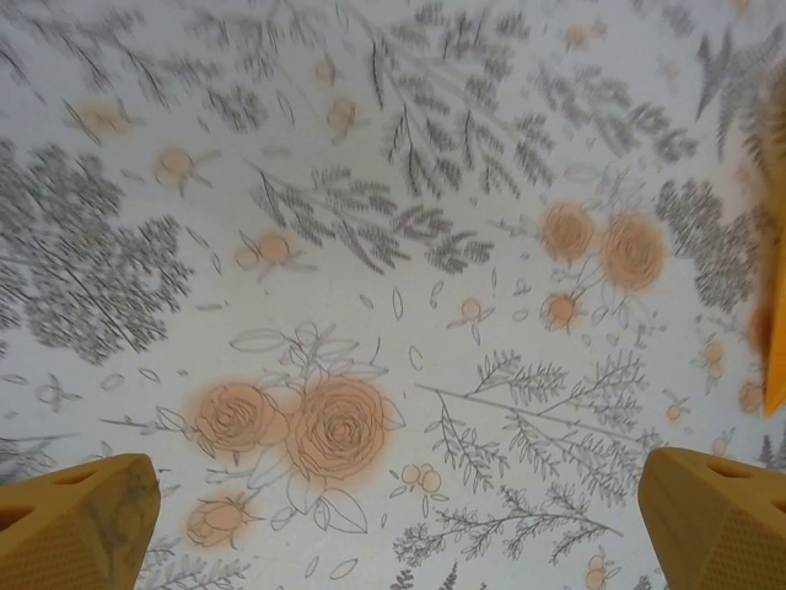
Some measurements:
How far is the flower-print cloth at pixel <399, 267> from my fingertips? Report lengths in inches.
about 4.9 inches
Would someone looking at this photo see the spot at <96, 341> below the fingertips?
no
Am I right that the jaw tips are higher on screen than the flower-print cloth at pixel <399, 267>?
no
